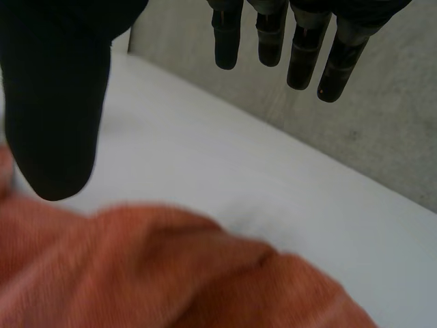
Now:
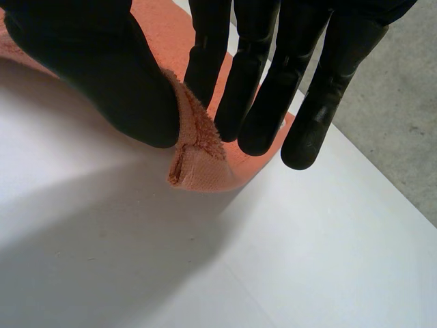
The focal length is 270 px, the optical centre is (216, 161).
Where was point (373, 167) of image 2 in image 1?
[431, 215]
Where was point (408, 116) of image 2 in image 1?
out of view
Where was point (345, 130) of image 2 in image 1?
[387, 182]
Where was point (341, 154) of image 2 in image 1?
[393, 217]
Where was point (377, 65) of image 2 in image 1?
[396, 117]
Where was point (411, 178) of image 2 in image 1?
out of view
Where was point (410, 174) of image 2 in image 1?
out of view
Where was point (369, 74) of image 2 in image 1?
[390, 127]
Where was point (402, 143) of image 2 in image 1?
out of view
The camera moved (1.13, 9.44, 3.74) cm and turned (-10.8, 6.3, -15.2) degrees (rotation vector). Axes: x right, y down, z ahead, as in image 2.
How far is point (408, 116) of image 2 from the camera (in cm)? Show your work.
Match in image 1: out of view, so can't triangulate
Depth by eye: about 55.0 cm
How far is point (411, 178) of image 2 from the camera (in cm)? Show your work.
Match in image 1: out of view, so can't triangulate
Depth by eye: about 57.7 cm
